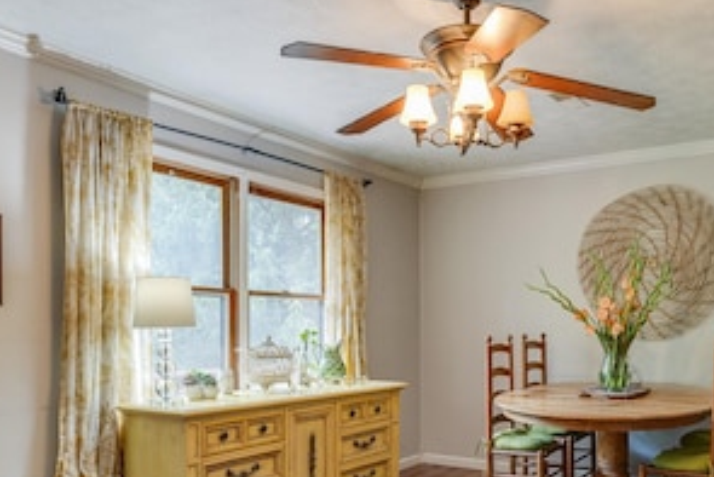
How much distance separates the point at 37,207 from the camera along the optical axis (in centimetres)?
342

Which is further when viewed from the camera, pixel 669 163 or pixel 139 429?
pixel 669 163

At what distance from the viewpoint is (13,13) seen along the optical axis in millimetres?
3155

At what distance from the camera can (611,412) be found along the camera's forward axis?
3134 mm

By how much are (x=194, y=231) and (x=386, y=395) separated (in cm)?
155

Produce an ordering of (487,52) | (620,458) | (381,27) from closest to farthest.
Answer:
(487,52) < (381,27) < (620,458)

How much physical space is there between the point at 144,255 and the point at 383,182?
234cm

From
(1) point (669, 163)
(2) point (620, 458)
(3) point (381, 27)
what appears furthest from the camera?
(1) point (669, 163)

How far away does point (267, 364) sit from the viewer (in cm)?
404

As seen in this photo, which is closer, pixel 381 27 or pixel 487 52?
pixel 487 52

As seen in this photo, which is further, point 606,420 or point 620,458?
point 620,458

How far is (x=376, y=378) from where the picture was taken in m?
5.18

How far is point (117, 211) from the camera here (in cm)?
357

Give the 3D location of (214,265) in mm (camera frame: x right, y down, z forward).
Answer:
(-827, 190, 4209)

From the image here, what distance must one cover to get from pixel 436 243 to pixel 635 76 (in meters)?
2.59

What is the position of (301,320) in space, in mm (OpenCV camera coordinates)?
(-363, 601, 4744)

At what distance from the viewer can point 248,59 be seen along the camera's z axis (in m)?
3.48

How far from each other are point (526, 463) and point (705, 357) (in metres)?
1.45

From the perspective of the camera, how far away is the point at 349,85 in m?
3.74

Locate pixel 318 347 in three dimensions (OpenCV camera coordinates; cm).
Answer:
(-25, 79, 475)

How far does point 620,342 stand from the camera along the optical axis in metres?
3.74

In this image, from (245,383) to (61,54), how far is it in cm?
195

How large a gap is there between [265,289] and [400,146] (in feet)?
4.56
